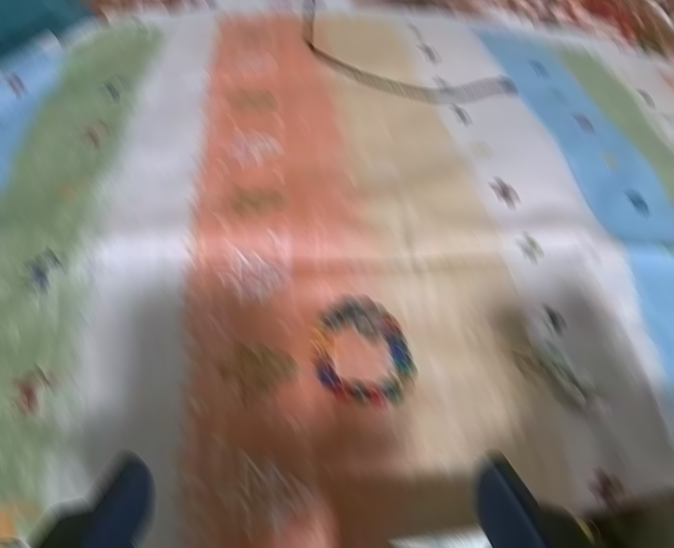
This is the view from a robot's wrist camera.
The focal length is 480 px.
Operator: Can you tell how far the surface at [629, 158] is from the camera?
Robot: 0.417 m
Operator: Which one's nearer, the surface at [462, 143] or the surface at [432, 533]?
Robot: the surface at [432, 533]
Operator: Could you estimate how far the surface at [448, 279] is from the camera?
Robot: 0.302 m
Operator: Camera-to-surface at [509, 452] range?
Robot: 0.234 m
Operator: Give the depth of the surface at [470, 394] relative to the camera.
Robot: 0.255 m
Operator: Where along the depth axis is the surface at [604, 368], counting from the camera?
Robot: 0.268 m
